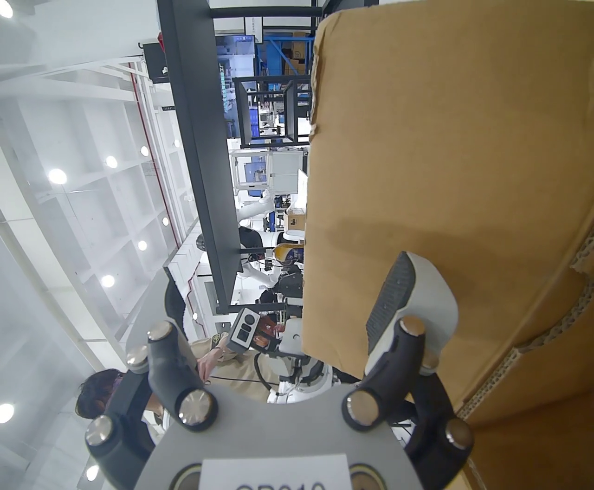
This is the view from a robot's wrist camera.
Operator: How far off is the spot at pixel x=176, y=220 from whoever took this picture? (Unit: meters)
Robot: 5.313 meters, roughly.
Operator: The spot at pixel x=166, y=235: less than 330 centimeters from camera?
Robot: no
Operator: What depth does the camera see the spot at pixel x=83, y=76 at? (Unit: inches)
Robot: Looks like 136.0 inches.
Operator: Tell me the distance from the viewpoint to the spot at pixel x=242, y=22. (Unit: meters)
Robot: That's 2.682 meters.
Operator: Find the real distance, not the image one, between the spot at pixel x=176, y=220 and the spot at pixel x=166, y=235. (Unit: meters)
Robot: That's roughly 0.470 meters.
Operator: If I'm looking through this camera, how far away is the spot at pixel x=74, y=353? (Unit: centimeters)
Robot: The depth is 359.8 centimeters.
